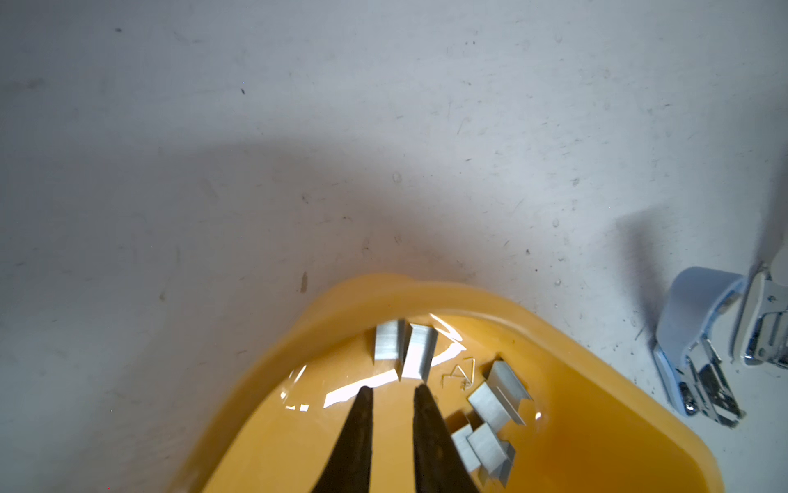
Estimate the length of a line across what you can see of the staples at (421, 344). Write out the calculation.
True span ~ 2.4 cm
Edges: (414, 379), (425, 326)
Apparent span = sqrt((425 - 414)**2 + (379 - 326)**2) = 54 px
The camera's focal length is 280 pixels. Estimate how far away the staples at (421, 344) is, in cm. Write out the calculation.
Depth = focal length * true span / apparent span = 280 * 2.4 / 54 = 12.4 cm
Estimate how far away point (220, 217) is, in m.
0.105
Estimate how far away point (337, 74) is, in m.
0.109
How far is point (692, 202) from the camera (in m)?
0.156
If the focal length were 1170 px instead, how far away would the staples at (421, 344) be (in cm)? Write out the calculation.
Depth = focal length * true span / apparent span = 1170 * 2.4 / 54 = 52.0 cm
